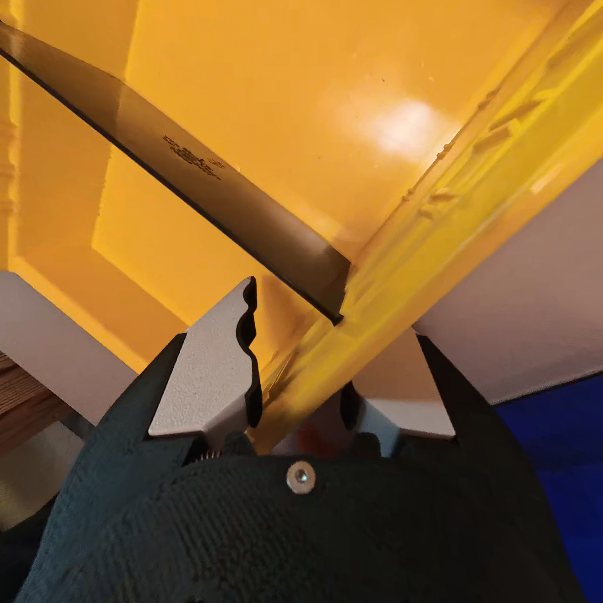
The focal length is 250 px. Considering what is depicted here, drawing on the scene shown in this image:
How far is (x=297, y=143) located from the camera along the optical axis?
14.4cm

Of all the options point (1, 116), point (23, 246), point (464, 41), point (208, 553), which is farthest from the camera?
point (23, 246)

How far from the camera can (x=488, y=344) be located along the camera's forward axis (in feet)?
0.490

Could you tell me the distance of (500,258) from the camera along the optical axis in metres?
0.133

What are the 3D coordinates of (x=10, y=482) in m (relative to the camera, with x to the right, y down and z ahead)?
(-2.645, 1.646, 2.299)

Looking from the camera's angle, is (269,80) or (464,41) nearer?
(464,41)

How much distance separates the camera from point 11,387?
22.79 inches

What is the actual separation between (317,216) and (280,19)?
0.312 feet

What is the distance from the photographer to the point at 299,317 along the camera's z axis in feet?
0.586

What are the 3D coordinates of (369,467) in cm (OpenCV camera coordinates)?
(1.4, 3.3, 5.1)

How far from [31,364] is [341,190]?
0.454 m

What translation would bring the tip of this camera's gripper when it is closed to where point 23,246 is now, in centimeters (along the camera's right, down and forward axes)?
(-19.7, -2.5, 2.6)

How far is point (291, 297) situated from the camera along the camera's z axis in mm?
175

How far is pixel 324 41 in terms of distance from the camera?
12.4cm

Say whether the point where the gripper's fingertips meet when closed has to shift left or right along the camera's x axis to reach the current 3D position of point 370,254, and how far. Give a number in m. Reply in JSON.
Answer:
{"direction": "right", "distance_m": 0.031}

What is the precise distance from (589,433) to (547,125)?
0.152m

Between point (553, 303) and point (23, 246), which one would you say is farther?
point (23, 246)

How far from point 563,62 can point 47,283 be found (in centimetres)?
27.4

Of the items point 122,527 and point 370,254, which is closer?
point 122,527

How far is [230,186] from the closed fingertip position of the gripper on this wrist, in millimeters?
62

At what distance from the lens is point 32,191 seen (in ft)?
0.531

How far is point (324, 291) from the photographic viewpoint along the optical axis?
91mm

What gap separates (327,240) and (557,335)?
13.5cm

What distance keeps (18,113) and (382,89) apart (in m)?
0.190

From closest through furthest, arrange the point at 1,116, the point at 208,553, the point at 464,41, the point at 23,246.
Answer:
the point at 208,553
the point at 464,41
the point at 1,116
the point at 23,246

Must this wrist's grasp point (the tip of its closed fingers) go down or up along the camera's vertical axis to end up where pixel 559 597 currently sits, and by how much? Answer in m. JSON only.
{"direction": "down", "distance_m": 0.060}

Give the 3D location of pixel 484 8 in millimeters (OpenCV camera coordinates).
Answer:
(74, -118, 102)
